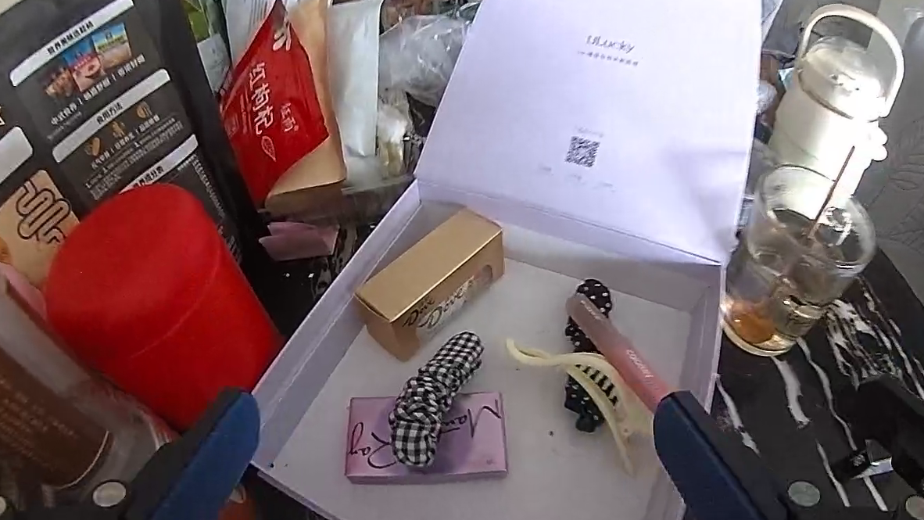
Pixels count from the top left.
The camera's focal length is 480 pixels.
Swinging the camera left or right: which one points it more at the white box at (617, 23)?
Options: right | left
right
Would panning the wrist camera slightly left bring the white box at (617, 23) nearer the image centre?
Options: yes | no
no
